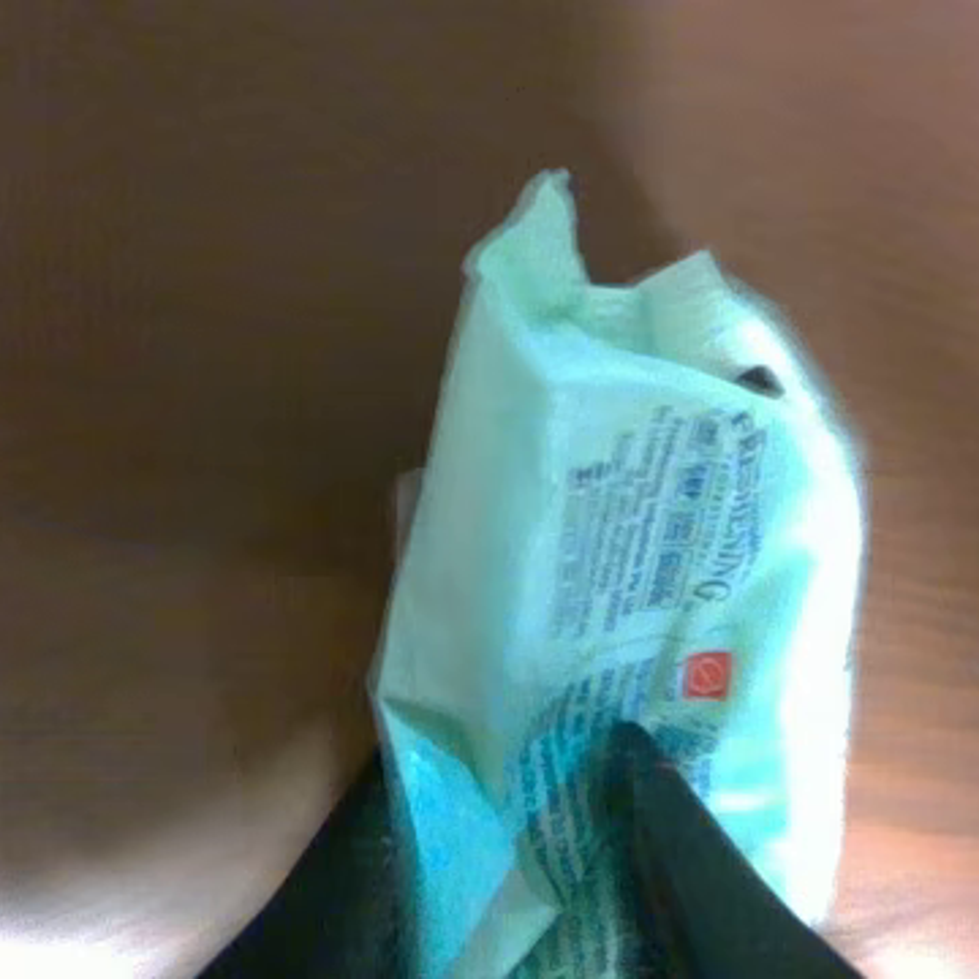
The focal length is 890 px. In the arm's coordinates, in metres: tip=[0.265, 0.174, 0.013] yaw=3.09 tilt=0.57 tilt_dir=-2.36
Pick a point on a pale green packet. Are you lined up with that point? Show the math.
Pale green packet: pixel (626, 583)
Where the gripper would land: (493, 809)
Offset right in the image ≈ 0.007 m
Offset up in the image ≈ 0.025 m
Image right, in the arm's axes = (cos(yaw), sin(yaw)) = (cos(3.09), sin(3.09)) = (-0.999, 0.052)
Image up, in the arm's axes = (-sin(yaw), cos(yaw)) = (-0.052, -0.999)
Move = offset right · image right + offset up · image up = 0.007 · (-0.999, 0.052) + 0.025 · (-0.052, -0.999) = (-0.008, -0.025) m
Target = tip + move = (0.265, 0.174) + (-0.008, -0.025) = (0.257, 0.149) m
Distance to move = √((-0.008)² + (-0.025)²) = 0.026 m
Lined up (within 0.02 m)? 0.026 ≥ 0.02, so no
